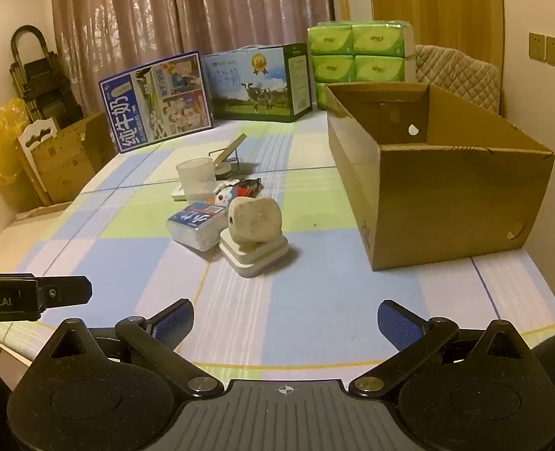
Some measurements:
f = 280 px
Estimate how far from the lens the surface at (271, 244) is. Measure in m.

That's 0.287m.

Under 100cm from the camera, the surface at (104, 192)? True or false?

True

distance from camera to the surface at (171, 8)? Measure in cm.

Depth: 120.5cm.

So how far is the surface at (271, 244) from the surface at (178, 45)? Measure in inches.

Close to 63.7in.

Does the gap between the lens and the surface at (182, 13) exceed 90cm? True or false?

True

